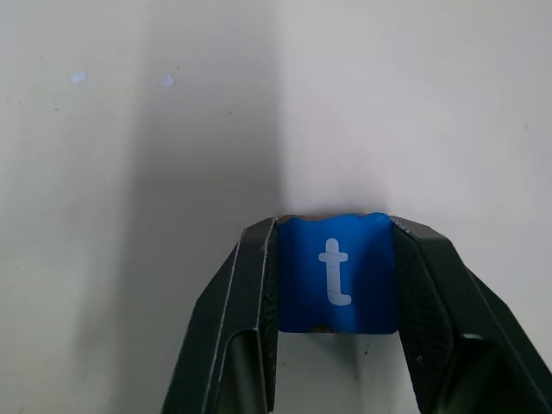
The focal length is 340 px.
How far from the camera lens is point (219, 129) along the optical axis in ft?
0.385

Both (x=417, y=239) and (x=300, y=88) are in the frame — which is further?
(x=300, y=88)

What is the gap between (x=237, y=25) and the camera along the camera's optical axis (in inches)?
5.00

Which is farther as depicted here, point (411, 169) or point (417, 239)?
point (411, 169)

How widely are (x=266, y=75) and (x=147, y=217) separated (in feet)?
0.212

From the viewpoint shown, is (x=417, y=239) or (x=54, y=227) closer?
(x=417, y=239)

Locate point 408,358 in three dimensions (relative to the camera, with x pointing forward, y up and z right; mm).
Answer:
(79, -35, 32)

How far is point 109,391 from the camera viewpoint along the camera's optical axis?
0.096m

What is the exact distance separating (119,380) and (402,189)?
4.05 inches

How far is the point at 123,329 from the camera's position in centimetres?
10.1

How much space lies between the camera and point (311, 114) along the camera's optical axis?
0.117 metres

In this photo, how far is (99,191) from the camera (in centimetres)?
11.4

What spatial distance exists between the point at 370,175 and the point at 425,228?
3.0cm

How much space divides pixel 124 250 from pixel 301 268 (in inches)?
2.26

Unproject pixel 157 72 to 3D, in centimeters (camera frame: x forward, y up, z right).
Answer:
(12.5, 5.0, -4.2)

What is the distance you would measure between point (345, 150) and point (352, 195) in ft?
0.051

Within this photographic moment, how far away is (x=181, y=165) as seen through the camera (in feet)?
0.377

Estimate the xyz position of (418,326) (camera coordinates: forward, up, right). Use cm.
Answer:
(7.0, -2.5, 3.1)

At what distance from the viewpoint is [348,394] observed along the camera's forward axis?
3.62 inches

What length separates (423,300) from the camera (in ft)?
0.222
